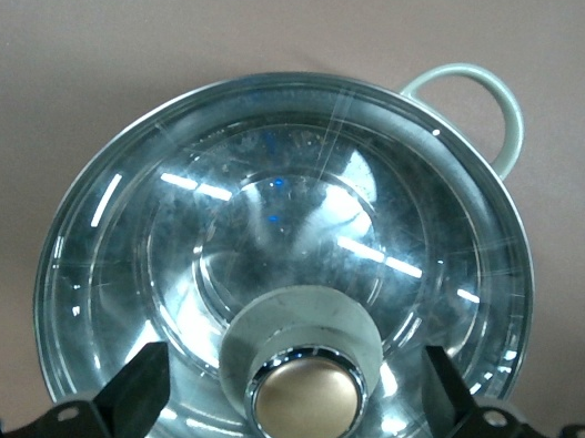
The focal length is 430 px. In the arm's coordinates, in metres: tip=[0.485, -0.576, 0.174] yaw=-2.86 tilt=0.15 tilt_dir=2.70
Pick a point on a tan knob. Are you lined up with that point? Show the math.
Tan knob: pixel (305, 400)
Going straight down, the gripper lands at: (296, 367)
Gap right in the picture ≈ 0.002 m
Gap up in the picture ≈ -0.006 m
Picture right, in the arm's axes = (cos(yaw), sin(yaw)) = (cos(-2.86), sin(-2.86)) = (-0.961, -0.278)
Picture up, in the arm's axes = (-sin(yaw), cos(yaw)) = (0.278, -0.961)
Move = gap right × picture right + gap up × picture up = 0.002 × (-0.961, -0.278) + (-0.006) × (0.278, -0.961) = (-0.004, 0.005) m
Target = tip + move = (0.485, -0.576) + (-0.004, 0.005) = (0.481, -0.571) m
Length of the move = √((-0.004)² + 0.005²) = 0.006 m
Lined up (within 0.02 m)? 0.006 < 0.02, so yes
